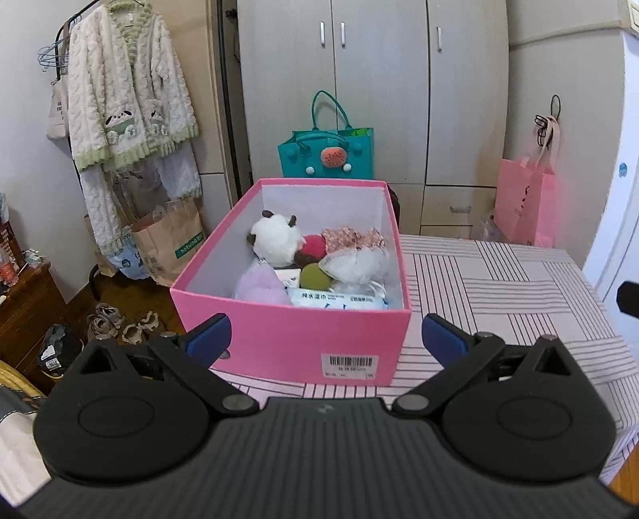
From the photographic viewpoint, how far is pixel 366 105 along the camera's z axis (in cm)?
100.7

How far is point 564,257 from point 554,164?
426 mm

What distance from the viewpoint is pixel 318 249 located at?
42.1 cm

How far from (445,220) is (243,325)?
1179 mm

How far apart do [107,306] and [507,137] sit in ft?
6.66

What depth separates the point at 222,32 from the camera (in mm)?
699

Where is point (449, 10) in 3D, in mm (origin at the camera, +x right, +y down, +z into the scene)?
(468, -872, 769)

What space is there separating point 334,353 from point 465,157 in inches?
43.54

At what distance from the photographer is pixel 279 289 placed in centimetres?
31.8

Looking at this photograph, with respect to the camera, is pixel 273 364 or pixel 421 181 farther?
pixel 421 181

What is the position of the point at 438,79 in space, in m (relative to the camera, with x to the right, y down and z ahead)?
(0.430, -0.623, 0.925)

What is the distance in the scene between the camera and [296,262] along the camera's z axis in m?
0.41

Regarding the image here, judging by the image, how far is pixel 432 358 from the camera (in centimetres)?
29.8

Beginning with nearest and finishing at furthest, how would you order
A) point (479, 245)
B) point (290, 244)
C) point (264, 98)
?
point (290, 244)
point (479, 245)
point (264, 98)

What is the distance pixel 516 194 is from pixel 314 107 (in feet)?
2.57

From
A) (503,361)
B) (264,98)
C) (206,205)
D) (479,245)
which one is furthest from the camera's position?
(206,205)

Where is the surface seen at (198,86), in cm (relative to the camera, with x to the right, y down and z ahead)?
(-53.3, -68.7, 106.7)

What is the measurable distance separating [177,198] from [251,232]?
1005 mm

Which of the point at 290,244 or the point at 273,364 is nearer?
the point at 273,364

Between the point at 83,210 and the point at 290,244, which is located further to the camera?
the point at 83,210

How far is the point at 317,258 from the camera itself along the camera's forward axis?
15.83 inches

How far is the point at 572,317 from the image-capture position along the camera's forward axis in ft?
1.04

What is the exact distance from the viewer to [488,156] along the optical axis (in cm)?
106.3
